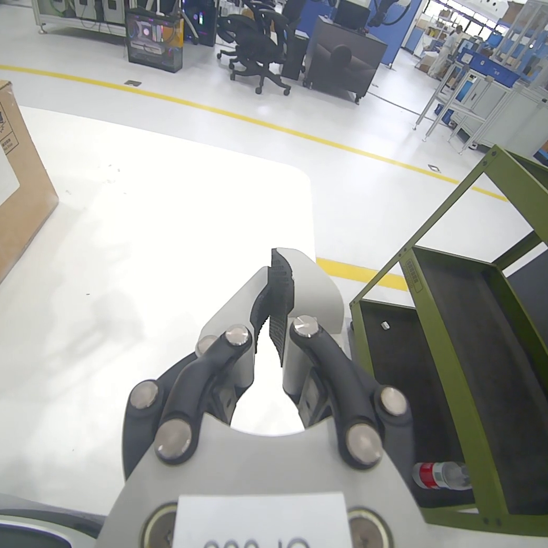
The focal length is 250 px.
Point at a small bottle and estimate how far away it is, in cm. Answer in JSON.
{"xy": [450, 475], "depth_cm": 60.5}
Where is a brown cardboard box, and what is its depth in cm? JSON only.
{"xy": [1, 197], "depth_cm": 27.0}
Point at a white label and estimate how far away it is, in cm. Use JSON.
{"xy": [296, 524], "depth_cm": 4.5}
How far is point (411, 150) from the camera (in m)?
2.56
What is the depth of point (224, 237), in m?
0.41
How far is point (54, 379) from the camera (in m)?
0.25
